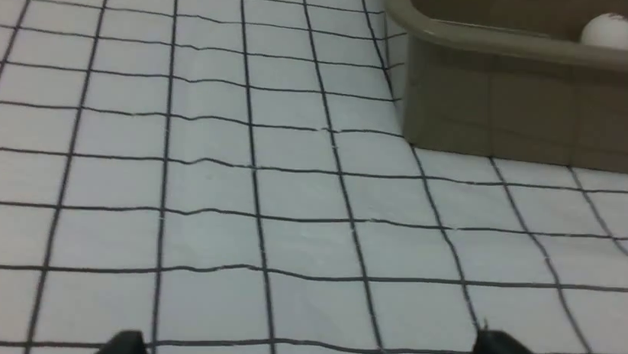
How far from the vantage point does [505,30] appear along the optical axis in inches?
21.46

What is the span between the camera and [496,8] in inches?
21.18

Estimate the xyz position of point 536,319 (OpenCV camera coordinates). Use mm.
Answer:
(101, 65, 316)

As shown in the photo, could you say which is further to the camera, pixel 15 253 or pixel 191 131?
pixel 191 131

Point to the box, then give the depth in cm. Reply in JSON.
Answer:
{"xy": [570, 114], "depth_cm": 39.0}

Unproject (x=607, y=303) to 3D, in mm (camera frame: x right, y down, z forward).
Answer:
(141, 61, 333)

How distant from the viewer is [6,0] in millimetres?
448

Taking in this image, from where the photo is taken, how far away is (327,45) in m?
0.484

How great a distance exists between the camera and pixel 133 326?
0.899ft

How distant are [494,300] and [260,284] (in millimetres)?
110

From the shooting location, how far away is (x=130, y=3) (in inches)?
18.76

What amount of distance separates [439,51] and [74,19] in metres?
0.236

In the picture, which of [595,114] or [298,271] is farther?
[595,114]

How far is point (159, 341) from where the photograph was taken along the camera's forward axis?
10.66 inches

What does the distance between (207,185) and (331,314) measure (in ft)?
0.319

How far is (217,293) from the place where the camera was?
0.966 ft

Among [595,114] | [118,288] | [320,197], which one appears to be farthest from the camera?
[595,114]

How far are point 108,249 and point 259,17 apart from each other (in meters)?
0.248
